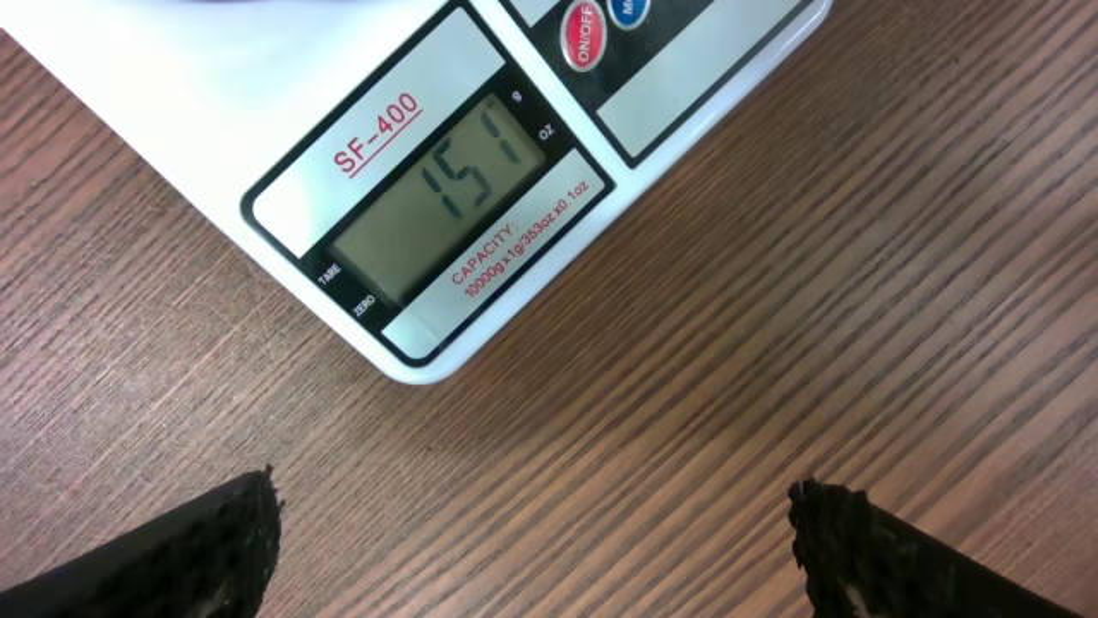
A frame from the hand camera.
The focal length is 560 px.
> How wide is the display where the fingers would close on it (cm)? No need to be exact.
2 cm
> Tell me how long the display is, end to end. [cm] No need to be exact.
5 cm
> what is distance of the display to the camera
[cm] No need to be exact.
13 cm
